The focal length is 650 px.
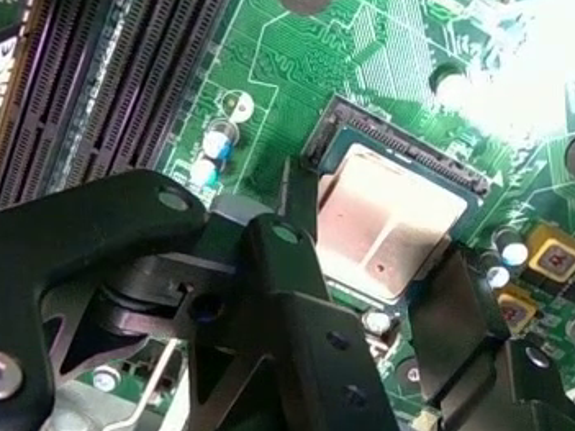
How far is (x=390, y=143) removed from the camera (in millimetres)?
147

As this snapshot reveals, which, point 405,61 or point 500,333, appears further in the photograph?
point 405,61

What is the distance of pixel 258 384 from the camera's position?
0.285ft

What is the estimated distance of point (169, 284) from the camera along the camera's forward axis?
0.359ft

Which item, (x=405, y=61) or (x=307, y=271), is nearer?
(x=307, y=271)

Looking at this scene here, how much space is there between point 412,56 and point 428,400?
7.3 cm

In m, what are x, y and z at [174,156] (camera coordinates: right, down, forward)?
(-0.026, -0.013, 0.154)

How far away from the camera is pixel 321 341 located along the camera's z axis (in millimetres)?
85

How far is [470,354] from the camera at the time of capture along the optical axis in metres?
0.122

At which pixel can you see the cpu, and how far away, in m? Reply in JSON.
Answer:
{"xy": [382, 197], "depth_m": 0.144}

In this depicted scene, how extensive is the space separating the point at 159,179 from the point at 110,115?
0.040 meters

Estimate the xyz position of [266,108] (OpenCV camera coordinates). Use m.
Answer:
(-0.005, -0.023, 0.148)

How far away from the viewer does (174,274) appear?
109 millimetres

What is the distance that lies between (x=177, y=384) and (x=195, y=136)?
0.224 feet

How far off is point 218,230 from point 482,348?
5.5cm

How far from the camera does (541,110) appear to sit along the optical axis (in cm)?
14.4

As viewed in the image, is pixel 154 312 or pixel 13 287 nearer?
pixel 13 287

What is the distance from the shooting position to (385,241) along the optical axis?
0.148m
